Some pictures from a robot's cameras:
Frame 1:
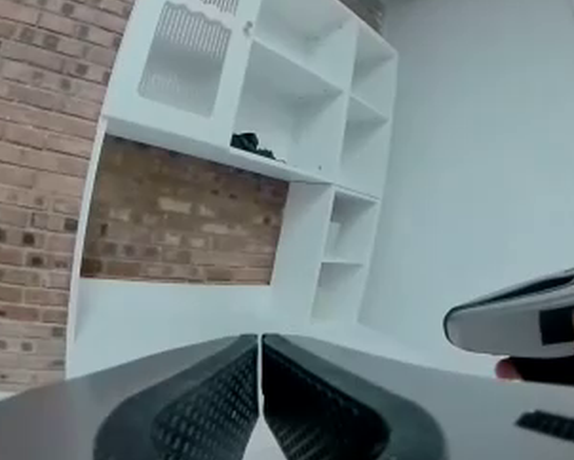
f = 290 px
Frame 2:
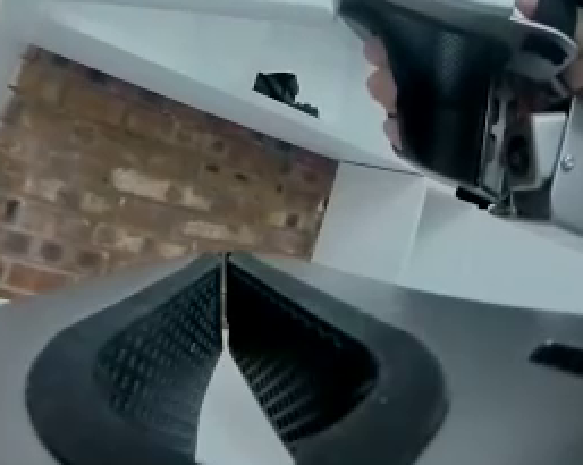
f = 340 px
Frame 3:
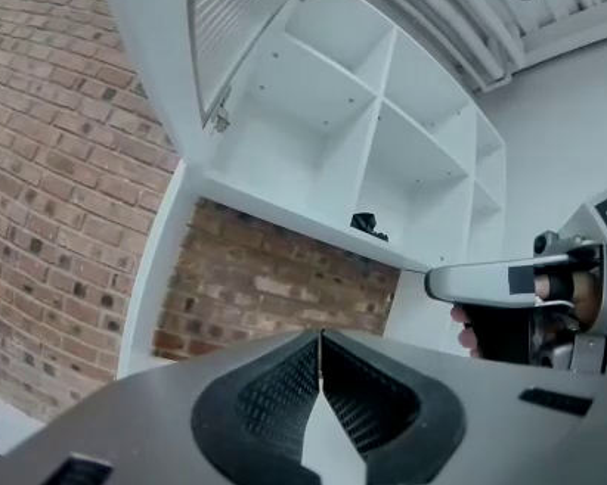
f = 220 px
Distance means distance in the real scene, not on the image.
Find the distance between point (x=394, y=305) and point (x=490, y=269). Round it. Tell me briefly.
About 27 inches, straight-line.

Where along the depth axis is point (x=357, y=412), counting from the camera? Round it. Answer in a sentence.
It's about 3 inches away.

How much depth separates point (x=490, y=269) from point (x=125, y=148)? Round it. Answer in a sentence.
It's 15 inches farther away.

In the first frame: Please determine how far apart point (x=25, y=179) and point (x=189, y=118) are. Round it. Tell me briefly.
Best guess: 21 inches.

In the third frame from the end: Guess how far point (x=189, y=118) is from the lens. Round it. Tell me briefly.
About 23 inches.

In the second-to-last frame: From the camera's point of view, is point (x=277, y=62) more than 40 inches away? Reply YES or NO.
NO

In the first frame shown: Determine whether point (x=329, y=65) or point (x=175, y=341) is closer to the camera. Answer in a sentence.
Point (x=175, y=341) is the nearer one.

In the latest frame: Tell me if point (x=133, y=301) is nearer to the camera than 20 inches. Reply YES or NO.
YES

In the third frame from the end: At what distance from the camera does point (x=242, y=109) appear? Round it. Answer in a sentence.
I'd say 37 inches.

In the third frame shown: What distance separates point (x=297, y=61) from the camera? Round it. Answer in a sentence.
Point (x=297, y=61) sits about 15 inches away.

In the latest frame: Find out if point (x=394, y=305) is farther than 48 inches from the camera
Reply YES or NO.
NO

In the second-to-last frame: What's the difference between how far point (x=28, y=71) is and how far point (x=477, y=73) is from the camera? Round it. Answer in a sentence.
Point (x=28, y=71) sits 11 inches further back.

